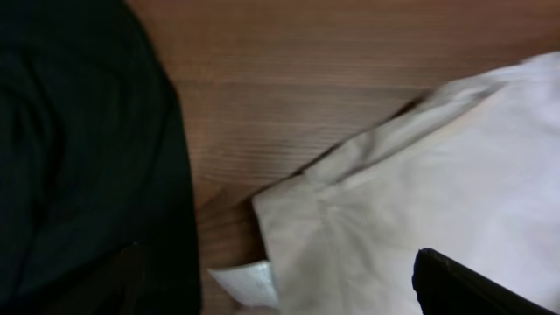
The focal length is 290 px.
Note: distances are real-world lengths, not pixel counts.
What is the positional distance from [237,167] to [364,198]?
10.6 centimetres

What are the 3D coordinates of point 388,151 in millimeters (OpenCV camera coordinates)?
(74, -5, 196)

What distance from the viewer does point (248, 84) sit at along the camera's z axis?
248mm

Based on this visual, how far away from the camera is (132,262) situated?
90 mm

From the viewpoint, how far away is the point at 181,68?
249 millimetres

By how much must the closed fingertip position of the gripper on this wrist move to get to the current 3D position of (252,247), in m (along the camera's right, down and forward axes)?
(-0.022, 0.039, 0.137)

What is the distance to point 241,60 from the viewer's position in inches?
9.87

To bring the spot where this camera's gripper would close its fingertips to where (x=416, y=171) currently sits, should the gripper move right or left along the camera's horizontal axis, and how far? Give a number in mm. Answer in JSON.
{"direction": "right", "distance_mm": 94}

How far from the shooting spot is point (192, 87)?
248 millimetres

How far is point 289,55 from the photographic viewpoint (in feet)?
0.826

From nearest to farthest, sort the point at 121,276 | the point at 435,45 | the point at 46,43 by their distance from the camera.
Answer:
the point at 121,276
the point at 46,43
the point at 435,45

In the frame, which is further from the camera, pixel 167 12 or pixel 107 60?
pixel 167 12

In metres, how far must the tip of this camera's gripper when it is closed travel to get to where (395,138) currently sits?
0.138

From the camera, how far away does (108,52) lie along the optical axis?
226mm

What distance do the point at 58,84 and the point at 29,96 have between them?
2.1 centimetres

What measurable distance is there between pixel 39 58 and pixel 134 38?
0.071 metres

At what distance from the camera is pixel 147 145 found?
228mm

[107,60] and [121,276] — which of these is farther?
[107,60]

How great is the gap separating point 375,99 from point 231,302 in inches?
8.20

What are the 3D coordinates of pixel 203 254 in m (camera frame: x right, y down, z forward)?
(-0.063, 0.078, 0.231)

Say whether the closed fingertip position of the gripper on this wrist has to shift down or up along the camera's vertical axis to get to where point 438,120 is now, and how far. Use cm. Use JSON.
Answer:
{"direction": "up", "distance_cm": 6.0}

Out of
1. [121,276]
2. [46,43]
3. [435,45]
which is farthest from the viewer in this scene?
[435,45]

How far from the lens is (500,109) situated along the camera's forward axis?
0.204 m

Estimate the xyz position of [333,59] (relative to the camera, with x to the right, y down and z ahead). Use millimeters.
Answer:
(47, -88, 252)

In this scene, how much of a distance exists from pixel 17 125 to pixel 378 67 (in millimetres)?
290

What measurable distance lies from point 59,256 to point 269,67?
0.224 meters

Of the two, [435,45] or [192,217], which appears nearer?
[192,217]
